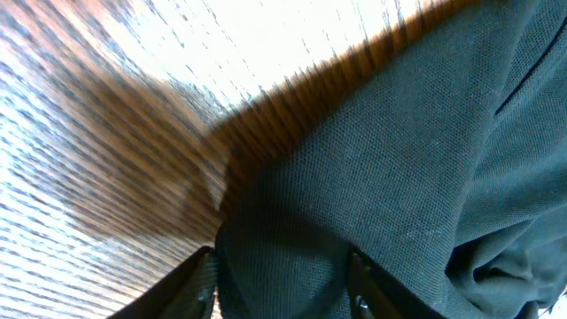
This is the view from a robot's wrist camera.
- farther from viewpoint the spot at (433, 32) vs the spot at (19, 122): The spot at (433, 32)
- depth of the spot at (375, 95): 87mm
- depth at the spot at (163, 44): 69mm
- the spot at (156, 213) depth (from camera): 89mm
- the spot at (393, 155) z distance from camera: 91mm
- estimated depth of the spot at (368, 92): 86mm
